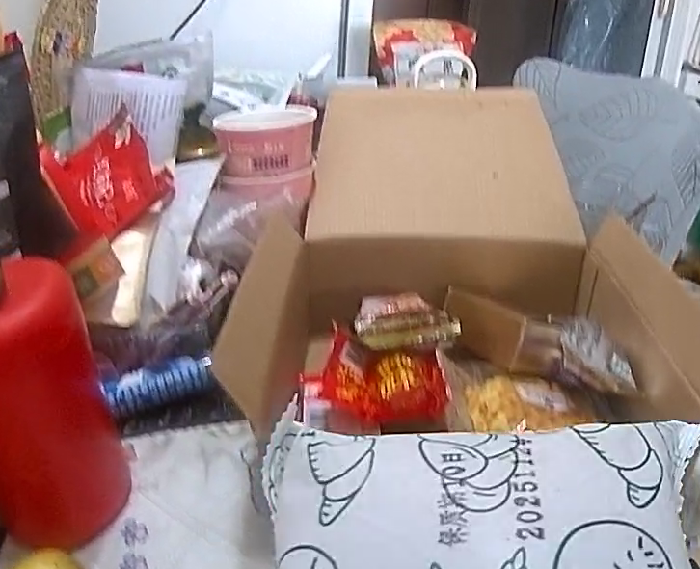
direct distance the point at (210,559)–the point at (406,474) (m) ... 0.261
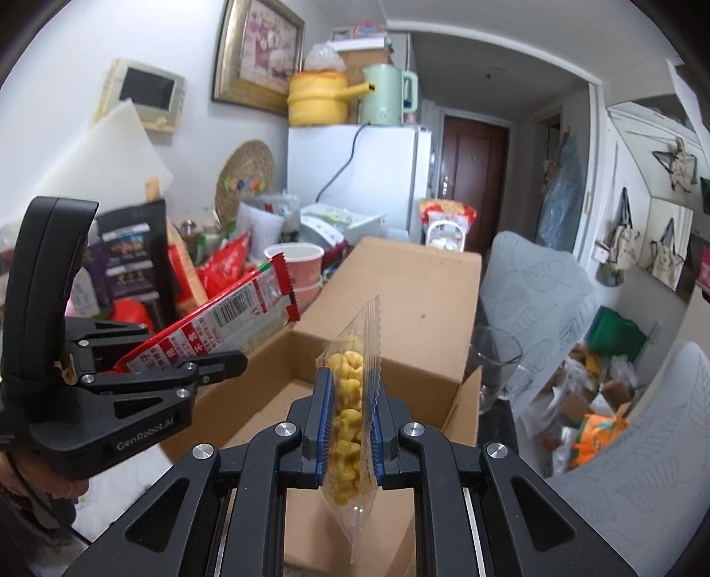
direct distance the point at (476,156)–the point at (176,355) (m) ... 3.850
